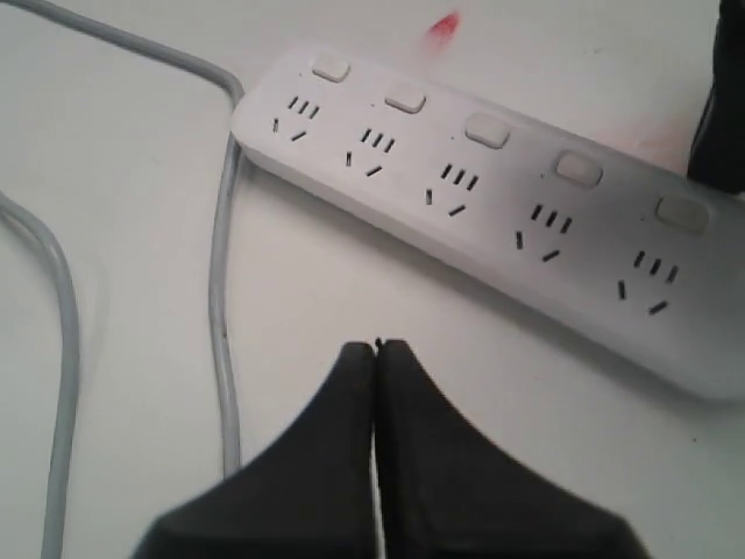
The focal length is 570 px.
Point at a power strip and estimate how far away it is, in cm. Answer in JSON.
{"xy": [622, 249], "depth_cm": 21.8}
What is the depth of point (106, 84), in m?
0.332
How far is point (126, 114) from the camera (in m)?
0.322
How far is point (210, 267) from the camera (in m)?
0.277
